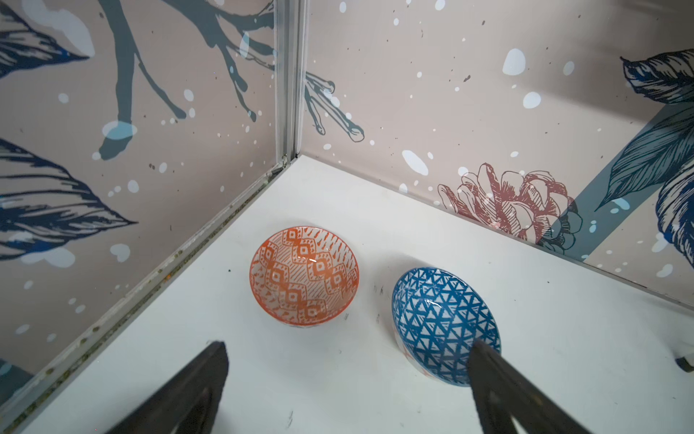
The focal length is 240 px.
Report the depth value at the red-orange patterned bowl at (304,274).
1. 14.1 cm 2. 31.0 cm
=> 2.
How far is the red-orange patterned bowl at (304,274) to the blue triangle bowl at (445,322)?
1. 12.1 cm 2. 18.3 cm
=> 2.
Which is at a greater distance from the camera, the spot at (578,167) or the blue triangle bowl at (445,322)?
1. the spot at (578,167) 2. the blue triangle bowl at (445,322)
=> 1.
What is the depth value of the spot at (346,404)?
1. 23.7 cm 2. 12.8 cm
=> 1.
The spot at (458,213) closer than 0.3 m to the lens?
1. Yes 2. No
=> 2.
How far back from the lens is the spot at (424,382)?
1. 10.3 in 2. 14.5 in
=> 1.
